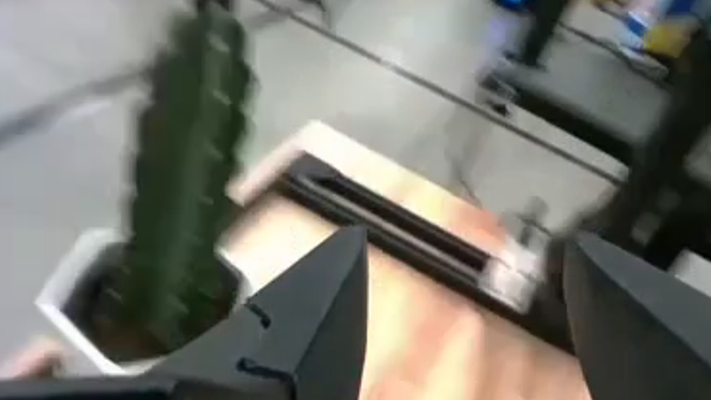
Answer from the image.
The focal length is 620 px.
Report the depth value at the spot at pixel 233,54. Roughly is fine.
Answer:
The z-distance from the camera to the spot at pixel 233,54 is 37 centimeters.
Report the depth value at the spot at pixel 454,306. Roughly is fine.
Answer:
The z-distance from the camera to the spot at pixel 454,306 is 77 centimeters.
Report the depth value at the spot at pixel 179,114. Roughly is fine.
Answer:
The z-distance from the camera to the spot at pixel 179,114 is 37 centimeters.
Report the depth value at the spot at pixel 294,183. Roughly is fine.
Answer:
The z-distance from the camera to the spot at pixel 294,183 is 82 centimeters.
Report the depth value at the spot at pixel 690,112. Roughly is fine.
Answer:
The z-distance from the camera to the spot at pixel 690,112 is 53 centimeters.
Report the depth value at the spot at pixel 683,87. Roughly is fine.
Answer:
The z-distance from the camera to the spot at pixel 683,87 is 53 centimeters.
